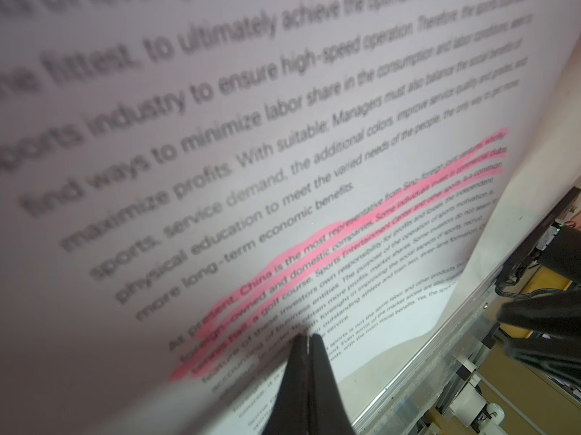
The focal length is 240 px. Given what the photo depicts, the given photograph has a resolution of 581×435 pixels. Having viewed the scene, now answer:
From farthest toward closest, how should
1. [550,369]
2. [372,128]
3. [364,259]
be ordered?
[550,369] → [364,259] → [372,128]

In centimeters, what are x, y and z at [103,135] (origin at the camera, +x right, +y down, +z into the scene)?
(-2.7, -1.1, 3.7)

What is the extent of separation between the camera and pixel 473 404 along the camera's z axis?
2.607 feet

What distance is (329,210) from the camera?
0.217 feet

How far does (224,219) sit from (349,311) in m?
0.079

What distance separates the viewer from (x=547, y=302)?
111 millimetres

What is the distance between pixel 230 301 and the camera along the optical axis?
0.064 metres

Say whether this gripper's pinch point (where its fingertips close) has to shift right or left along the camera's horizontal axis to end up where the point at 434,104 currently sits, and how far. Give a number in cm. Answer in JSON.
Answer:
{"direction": "right", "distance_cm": 3.5}

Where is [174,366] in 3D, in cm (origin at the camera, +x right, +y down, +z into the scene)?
(-2.9, 3.5, 6.3)

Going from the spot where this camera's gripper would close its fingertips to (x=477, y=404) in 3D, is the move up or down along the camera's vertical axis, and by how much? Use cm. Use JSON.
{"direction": "down", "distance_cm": 54.0}

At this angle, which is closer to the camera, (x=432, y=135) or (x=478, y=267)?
(x=432, y=135)

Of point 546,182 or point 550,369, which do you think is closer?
point 550,369

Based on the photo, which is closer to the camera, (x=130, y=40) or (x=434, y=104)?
(x=130, y=40)

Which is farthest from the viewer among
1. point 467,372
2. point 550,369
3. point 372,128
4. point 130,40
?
point 467,372

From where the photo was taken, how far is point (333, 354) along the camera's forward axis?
119 millimetres

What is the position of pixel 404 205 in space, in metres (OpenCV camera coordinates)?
(0.041, -0.004, 0.085)

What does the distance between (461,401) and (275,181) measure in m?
1.133

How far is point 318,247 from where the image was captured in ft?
0.239

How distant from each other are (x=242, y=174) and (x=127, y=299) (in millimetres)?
31

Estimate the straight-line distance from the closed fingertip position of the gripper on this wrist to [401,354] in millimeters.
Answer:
162

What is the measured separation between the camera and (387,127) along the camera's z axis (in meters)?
0.060

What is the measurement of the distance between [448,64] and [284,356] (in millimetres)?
101

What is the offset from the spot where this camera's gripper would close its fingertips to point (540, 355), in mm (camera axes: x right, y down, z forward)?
(116, 12, 17)

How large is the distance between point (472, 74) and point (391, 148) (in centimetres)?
3.0

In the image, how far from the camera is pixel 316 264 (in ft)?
0.251

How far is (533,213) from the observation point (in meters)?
0.262

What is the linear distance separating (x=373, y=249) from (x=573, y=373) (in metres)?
0.122
